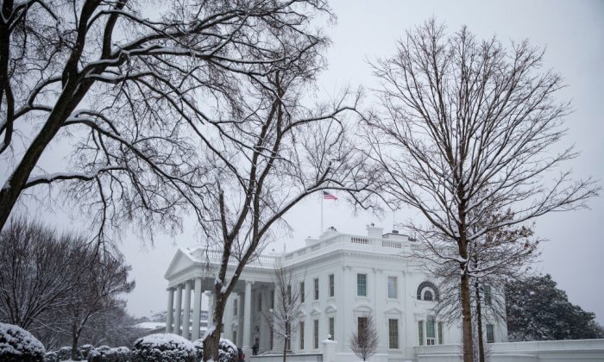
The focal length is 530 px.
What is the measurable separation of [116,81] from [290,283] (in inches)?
1441

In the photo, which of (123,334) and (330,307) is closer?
(330,307)

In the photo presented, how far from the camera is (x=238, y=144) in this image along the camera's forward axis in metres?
10.4

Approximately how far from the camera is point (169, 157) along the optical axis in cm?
1059

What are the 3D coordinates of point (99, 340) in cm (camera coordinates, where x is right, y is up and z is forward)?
(-2062, -1631, 5369)

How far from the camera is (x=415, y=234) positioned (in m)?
14.5

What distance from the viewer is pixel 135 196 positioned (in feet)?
36.1

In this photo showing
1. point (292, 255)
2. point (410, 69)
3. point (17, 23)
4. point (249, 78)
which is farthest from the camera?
point (292, 255)

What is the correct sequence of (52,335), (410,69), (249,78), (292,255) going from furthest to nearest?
1. (292,255)
2. (52,335)
3. (410,69)
4. (249,78)

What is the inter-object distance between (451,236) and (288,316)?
27.2 m

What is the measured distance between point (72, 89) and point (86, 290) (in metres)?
22.7

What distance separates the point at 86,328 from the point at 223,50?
41.3 metres

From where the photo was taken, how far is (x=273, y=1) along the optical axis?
933 centimetres

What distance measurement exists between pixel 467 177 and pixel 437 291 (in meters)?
27.2

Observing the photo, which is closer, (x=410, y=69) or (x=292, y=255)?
(x=410, y=69)

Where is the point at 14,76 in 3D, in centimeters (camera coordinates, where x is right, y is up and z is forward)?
(-540, 197, 989)

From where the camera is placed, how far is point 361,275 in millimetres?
40719

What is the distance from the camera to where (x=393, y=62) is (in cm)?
1428

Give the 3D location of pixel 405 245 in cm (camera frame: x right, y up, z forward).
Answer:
(813, -507, 4156)

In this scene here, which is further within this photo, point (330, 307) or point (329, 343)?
point (330, 307)

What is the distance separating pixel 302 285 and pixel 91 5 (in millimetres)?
39912

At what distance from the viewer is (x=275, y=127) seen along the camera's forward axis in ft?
52.7

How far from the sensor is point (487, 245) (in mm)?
13867
